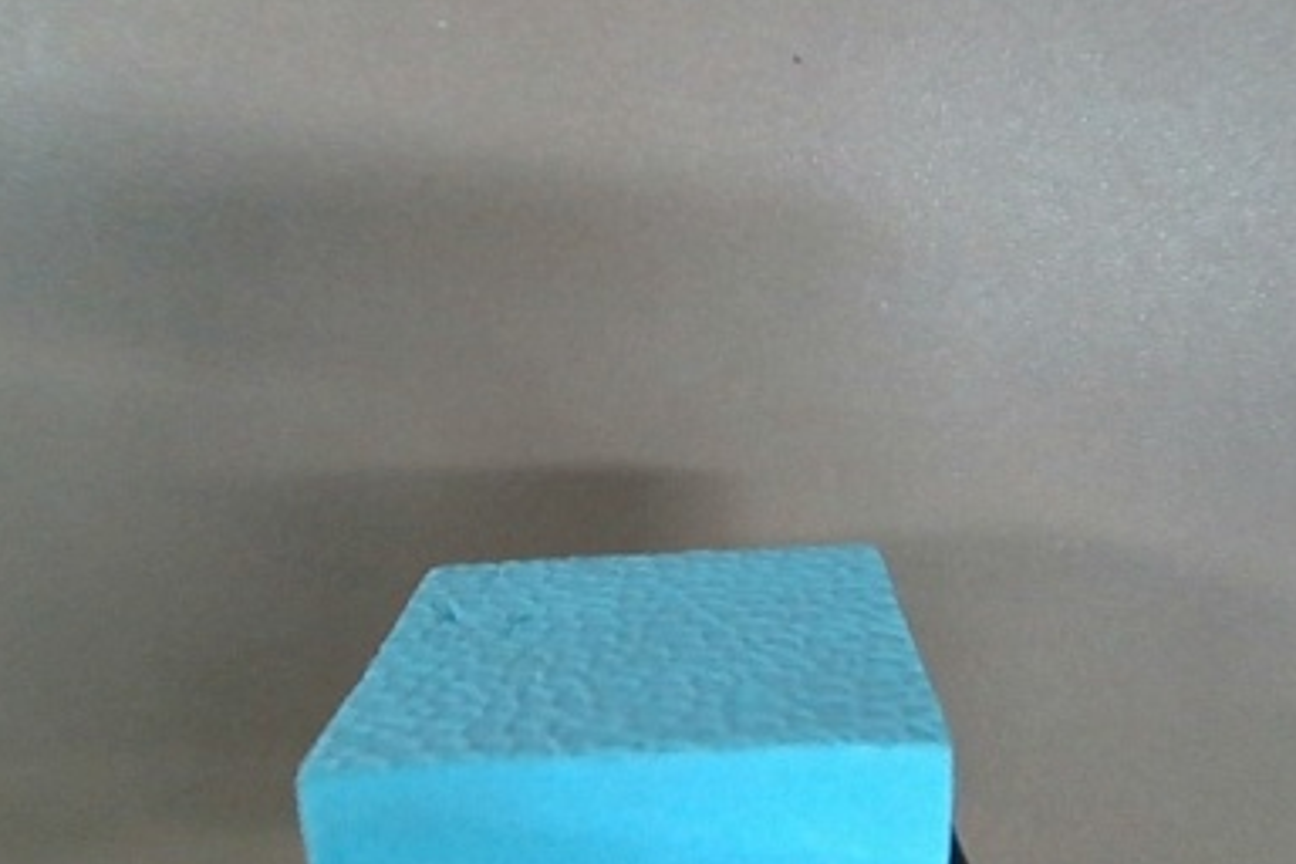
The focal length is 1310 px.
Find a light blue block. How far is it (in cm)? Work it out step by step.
Position in the image: (626, 801)
Opposite edges: (308, 858), (946, 858)
Size in pixels = 946 - 308 = 638 px
Real size ≈ 5.7 cm
Distance from the camera = focal length * real size / size in pixels = 1310 * 5.7 / 638 = 11.7 cm
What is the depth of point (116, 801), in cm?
23.2
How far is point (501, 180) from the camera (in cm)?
22.2
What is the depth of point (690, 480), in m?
0.228
